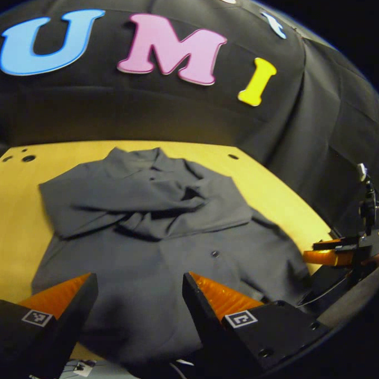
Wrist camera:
which one closer to camera, the point at column 198, row 104 or the point at column 79, row 217? Answer in JSON.
Answer: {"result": "point at column 79, row 217"}
delta depth the point at column 173, row 237 vs the point at column 15, row 290 (centimetres)? Answer in JSON.
Answer: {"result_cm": 18.3}
I'd like the distance from the camera to the grey garment seen at column 142, row 238. (in centimetres) Answer in JSON.
Answer: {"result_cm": 28.0}
How far apart are the grey garment seen at column 142, row 238 and the point at column 146, row 221 in real space, point to point (centimetres)? Answer in JSON.
Answer: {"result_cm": 3.6}
Which of the point at column 103, row 312 or the point at column 147, row 229 is the shorter distance from the camera? Answer in JSON.
Answer: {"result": "point at column 103, row 312"}
